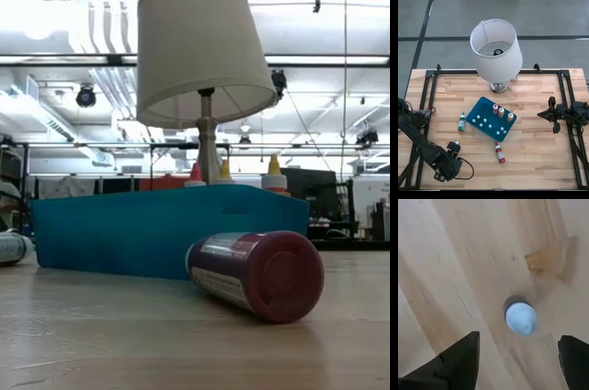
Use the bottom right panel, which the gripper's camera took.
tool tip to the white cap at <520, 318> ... 13 millimetres.
